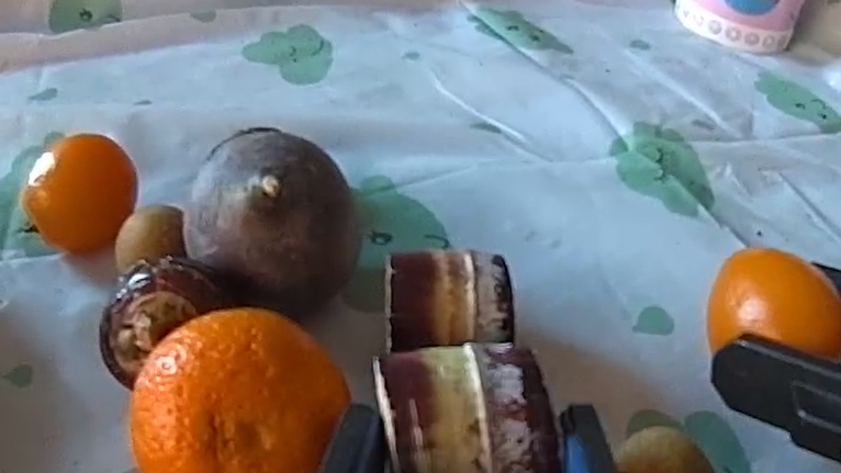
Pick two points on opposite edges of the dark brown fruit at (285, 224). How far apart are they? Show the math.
True size ≈ 4.5 cm
Edges: (190, 193), (358, 249)
Size in the image = √((358 − 190)² + (249 − 193)²) = 177 px
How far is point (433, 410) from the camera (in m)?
0.105
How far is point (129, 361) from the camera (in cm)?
13.8
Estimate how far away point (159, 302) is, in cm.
13.9
